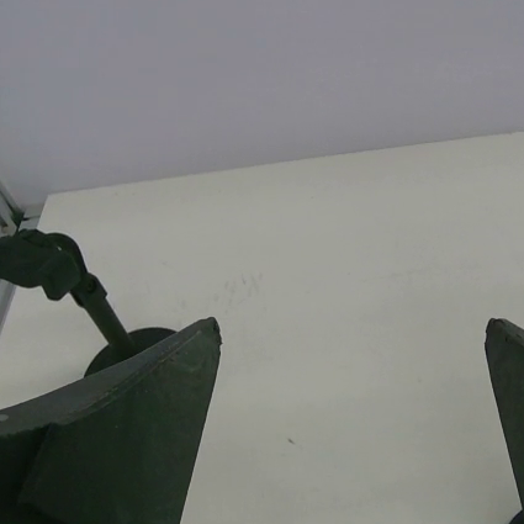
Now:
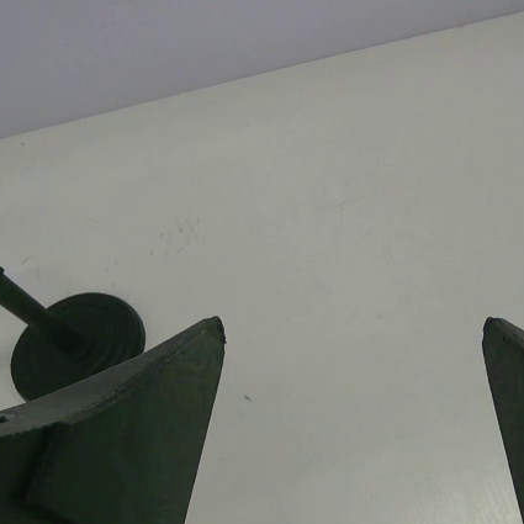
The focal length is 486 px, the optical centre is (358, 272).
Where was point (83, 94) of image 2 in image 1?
[174, 157]
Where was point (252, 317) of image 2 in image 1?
[301, 367]
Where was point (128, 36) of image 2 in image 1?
[223, 114]
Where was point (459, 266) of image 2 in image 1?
hidden
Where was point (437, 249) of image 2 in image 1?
[476, 326]
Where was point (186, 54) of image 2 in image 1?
[268, 134]
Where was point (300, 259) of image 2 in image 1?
[349, 320]
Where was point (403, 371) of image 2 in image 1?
[438, 434]
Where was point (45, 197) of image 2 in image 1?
[128, 241]
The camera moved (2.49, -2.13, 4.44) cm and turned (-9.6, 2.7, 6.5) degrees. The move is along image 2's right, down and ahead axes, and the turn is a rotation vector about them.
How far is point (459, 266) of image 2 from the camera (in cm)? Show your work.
In image 1: hidden, so can't triangulate
Depth by eye ≈ 46.7 cm
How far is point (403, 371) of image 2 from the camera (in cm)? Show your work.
In image 1: (438, 434)
Lens distortion: small
With the camera's turn undone = (438, 434) rotated by (9.6, -2.7, -6.5) degrees = (425, 339)
Shift in y = 339 − 371 = -32 px
Pixels from centre = 339 − 272 = 67 px
Depth = (focal length × move down − pixels from centre × move ahead) ÷ shift = (486 × (-2.13) − 67 × 4.44) ÷ (-32) = (-1035.18 − 297.48) ÷ (-32) = -1332.66 ÷ (-32) = 41.6 cm
